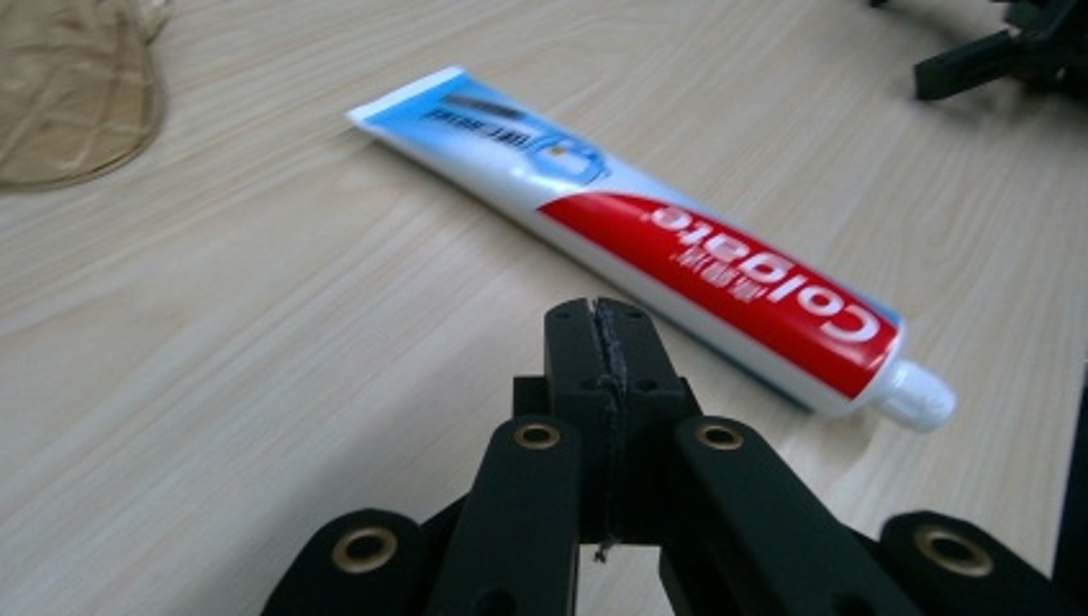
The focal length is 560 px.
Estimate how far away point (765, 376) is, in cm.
17.2
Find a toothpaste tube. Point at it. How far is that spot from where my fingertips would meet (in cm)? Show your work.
Where the fingertips would meet: at (591, 345), depth ~ 11.4 cm
Toothpaste tube: at (814, 337), depth ~ 15.7 cm
Ahead = object depth - fingertip depth = 15.7 - 11.4 = 4.3 cm
Right of the fingertips ~ 6.7 cm
Down from the fingertips ~ 0.1 cm
Distance = sqrt(ahead**2 + right**2 + down**2) = sqrt(4.3**2 + 6.7**2 + 0.1**2) = 8.0 cm
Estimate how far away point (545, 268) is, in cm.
19.0
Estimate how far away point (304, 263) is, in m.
0.17
